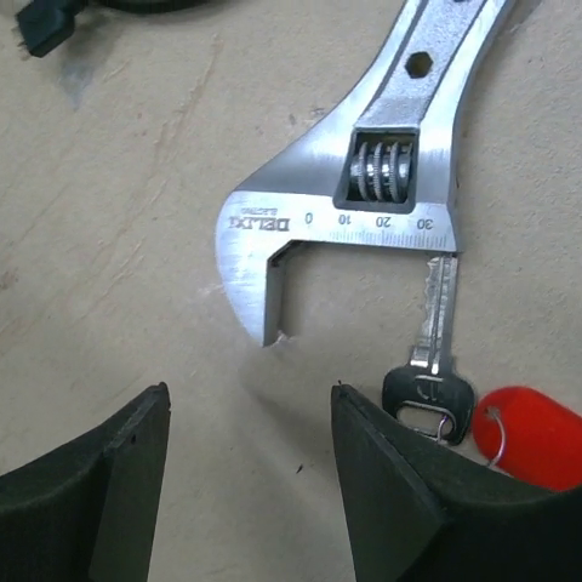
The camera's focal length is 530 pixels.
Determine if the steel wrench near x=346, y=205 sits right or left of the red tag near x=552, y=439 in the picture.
left
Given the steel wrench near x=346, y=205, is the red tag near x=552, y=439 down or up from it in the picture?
down
